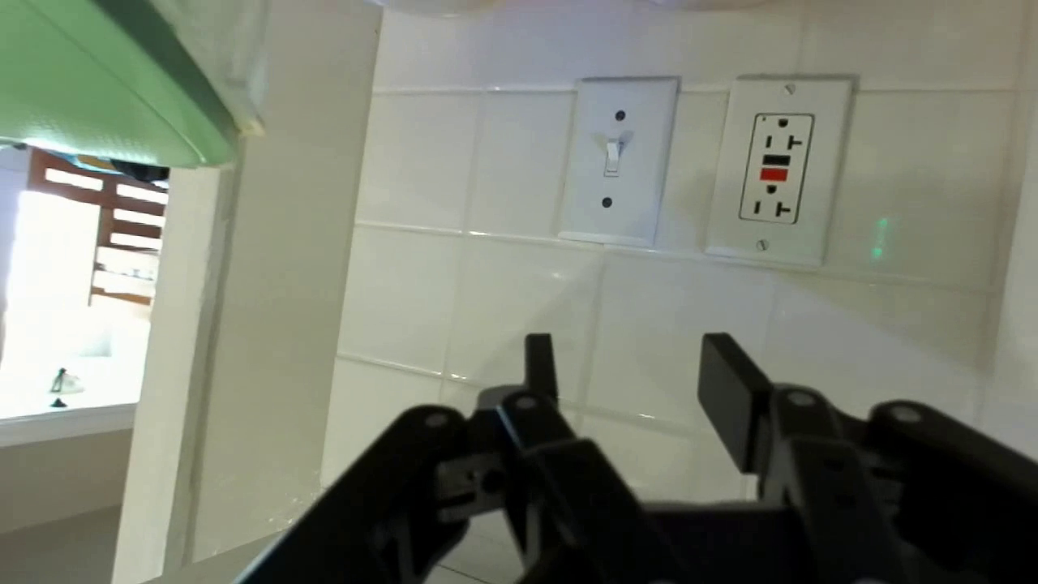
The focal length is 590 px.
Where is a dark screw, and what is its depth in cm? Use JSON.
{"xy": [619, 116], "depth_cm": 40.9}
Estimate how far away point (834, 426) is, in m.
0.116
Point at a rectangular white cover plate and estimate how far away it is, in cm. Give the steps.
Location: (636, 167)
Edges: (607, 243), (630, 78)
Apparent size = sqrt((630 - 607)^2 + (243 - 78)^2) = 167 px
Physical size ≈ 11.5 cm
Distance = focal length * physical size / apparent size = 590 * 11.5 / 167 = 40.6 cm
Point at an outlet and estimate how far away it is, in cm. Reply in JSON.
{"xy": [777, 170], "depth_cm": 36.6}
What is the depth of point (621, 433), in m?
0.400
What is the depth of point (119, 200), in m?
3.758
